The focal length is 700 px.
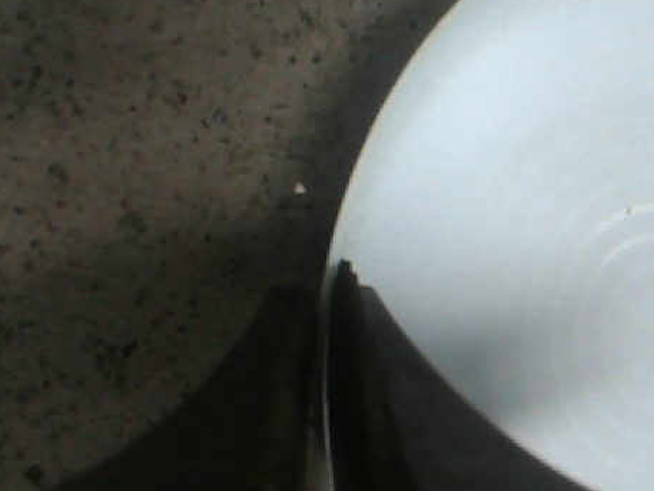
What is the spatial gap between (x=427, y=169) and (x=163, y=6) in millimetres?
62

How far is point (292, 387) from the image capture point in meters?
0.09

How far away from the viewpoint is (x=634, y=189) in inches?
6.48

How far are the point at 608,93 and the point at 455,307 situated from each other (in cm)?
6.2

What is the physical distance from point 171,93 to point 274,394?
0.07m

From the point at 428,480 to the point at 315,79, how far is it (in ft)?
0.31

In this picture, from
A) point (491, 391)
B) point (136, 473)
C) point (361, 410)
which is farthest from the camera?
point (491, 391)

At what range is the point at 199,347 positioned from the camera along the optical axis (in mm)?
137

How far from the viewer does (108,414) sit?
0.433 feet

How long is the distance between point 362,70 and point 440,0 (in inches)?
0.97

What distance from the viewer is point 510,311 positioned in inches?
6.13

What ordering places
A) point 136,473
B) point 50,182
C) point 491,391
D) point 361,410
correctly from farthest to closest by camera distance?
point 491,391 → point 50,182 → point 361,410 → point 136,473

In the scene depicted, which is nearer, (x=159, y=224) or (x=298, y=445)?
(x=298, y=445)

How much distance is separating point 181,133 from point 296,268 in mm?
35

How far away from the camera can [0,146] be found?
125 millimetres

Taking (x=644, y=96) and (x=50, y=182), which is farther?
(x=644, y=96)

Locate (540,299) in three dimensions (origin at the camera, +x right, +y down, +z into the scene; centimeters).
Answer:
(4.7, 1.2, 15.8)

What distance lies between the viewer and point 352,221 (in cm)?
14.2

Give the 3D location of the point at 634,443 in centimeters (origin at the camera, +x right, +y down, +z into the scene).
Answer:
(7.1, 4.5, 16.7)

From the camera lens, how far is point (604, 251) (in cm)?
16.3

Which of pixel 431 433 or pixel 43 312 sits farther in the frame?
pixel 43 312

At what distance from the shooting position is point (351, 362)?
10.6cm

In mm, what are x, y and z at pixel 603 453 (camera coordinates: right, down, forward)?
(62, 46, 165)
